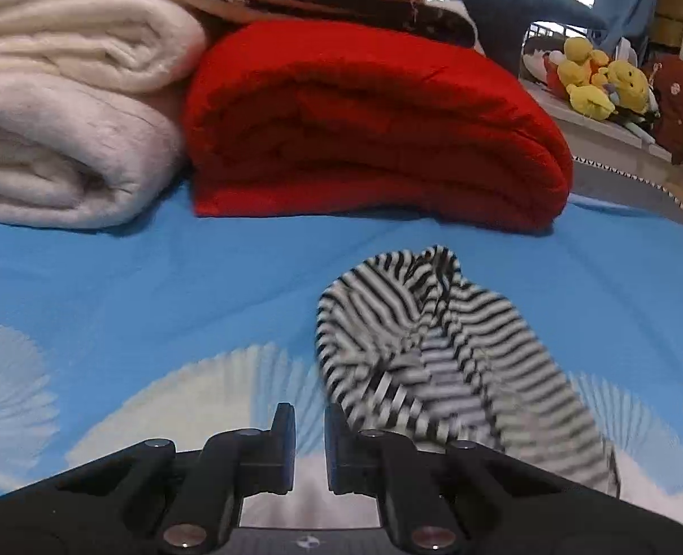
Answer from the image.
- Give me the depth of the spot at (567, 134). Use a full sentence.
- In camera coordinates, the spot at (567, 134) has a depth of 39.7 in.
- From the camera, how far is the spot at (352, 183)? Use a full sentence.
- In camera coordinates, the spot at (352, 183) has a depth of 21.6 in.
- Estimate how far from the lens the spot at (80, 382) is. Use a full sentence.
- From the lens, the spot at (80, 382) is about 11.6 in away.
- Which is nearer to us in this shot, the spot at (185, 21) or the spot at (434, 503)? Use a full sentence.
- Between the spot at (185, 21) and the spot at (434, 503), the one that comes first in depth is the spot at (434, 503).
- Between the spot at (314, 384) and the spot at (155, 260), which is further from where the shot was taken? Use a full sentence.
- When the spot at (155, 260) and the spot at (314, 384) are compared by camera distance, the farther is the spot at (155, 260).
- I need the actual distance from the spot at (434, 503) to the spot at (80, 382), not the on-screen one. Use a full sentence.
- The distance separating the spot at (434, 503) and the spot at (80, 382) is roughly 13.0 in.
